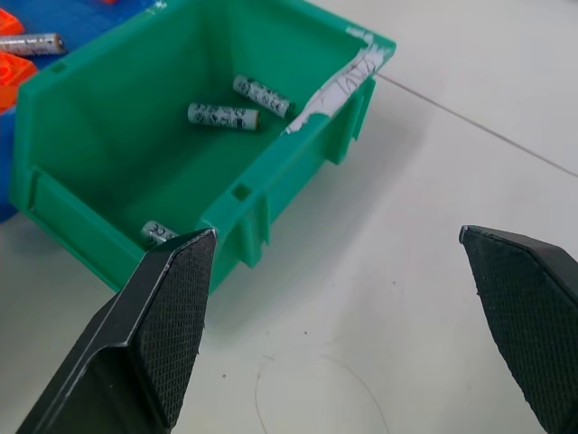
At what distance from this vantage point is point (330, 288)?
0.670 ft

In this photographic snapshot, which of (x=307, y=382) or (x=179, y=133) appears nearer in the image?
(x=307, y=382)

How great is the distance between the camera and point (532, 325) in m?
0.07

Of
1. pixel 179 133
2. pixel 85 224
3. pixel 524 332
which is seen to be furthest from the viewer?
pixel 179 133

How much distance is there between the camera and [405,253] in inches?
8.56

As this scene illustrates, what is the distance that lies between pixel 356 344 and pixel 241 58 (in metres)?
0.21

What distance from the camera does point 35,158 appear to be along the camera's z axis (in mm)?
184

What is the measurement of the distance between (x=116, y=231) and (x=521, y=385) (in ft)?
0.52

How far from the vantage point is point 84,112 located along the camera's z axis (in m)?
0.20

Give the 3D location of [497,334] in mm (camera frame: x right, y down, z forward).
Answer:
(51, 28, 85)

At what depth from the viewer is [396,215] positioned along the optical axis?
232 mm

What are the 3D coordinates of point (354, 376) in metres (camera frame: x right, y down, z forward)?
(0.036, 0.081, 0.181)

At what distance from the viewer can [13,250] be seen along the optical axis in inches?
7.75

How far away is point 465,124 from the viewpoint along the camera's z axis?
0.907ft

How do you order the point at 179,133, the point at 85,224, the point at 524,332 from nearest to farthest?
the point at 524,332 < the point at 85,224 < the point at 179,133

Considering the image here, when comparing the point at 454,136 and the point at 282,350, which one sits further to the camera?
the point at 454,136

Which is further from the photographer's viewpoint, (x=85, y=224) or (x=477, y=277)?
(x=85, y=224)

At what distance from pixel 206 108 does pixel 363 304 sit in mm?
172

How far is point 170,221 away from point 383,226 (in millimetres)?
134

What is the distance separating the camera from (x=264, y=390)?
175 millimetres

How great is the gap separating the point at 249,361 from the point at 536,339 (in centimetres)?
14.0

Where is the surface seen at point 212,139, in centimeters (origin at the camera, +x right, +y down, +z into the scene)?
(-5.2, -5.6, 25.8)

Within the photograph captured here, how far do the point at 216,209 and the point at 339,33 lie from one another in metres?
0.14
